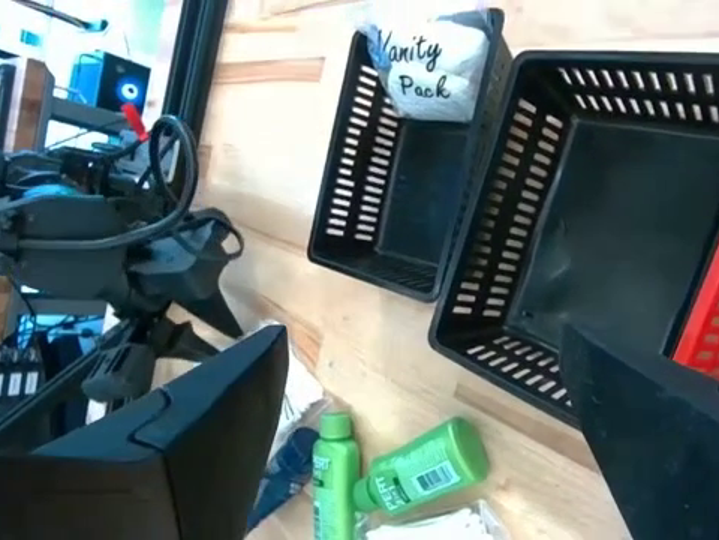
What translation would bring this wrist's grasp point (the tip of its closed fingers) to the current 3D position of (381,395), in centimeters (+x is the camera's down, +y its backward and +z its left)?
(7.1, -24.0, 0.1)

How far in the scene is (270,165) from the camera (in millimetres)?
470

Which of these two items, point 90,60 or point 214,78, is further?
point 90,60

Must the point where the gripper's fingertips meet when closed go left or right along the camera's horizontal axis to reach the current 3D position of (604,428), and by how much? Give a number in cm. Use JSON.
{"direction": "right", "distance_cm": 2.9}

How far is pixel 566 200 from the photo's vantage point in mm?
259

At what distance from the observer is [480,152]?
0.253m

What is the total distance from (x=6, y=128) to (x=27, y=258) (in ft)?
4.328

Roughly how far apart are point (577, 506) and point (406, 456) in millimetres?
98

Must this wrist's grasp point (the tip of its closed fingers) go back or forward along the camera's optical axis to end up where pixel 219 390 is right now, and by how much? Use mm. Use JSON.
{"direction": "back", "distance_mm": 34}

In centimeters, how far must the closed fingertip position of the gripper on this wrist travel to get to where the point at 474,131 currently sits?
16.8

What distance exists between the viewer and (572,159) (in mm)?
258

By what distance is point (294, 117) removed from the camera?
44.8cm

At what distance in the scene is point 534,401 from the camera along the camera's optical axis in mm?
214

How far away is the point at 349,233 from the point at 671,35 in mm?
216

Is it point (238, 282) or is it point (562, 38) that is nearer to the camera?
point (562, 38)

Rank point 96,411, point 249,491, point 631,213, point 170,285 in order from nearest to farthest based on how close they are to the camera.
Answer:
point 249,491, point 631,213, point 170,285, point 96,411

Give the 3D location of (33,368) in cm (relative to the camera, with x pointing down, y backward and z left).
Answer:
(30.9, -158.9, 102.3)

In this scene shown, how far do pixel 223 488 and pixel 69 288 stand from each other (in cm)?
27.9

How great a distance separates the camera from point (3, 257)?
0.938ft

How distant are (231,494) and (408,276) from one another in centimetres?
22.6

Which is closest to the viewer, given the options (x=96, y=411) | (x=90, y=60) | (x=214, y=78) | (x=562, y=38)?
(x=562, y=38)

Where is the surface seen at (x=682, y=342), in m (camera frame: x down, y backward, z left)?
(0.027, -0.171, -0.119)

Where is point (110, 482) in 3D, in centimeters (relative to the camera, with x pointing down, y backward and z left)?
(2.1, -5.0, 2.5)

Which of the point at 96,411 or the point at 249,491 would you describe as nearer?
the point at 249,491

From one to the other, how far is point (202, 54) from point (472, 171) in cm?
42.8

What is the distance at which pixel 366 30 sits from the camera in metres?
0.282

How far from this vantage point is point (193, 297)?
375mm
